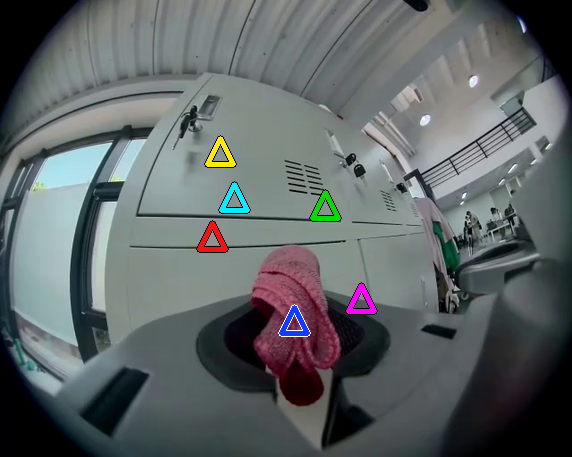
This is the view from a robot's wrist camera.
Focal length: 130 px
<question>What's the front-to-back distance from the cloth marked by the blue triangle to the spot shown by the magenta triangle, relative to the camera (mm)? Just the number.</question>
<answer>110</answer>
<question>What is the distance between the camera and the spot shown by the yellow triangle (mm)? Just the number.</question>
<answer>155</answer>
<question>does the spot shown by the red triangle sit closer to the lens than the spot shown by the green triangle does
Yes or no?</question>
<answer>yes</answer>
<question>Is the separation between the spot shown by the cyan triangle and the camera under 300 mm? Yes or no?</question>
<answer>yes</answer>
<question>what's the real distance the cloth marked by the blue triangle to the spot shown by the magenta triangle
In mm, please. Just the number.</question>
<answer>163</answer>
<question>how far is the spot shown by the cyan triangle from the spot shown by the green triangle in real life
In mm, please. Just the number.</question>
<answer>132</answer>
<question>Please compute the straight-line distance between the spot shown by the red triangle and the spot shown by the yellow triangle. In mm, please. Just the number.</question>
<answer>116</answer>
